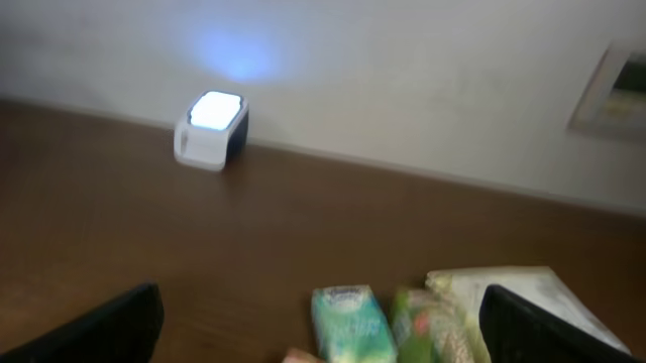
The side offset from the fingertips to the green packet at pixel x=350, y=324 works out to 2.4 centimeters right.
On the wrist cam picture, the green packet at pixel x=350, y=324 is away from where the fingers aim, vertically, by 14.8 centimeters down.
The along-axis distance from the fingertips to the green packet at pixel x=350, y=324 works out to 12.3 centimeters.
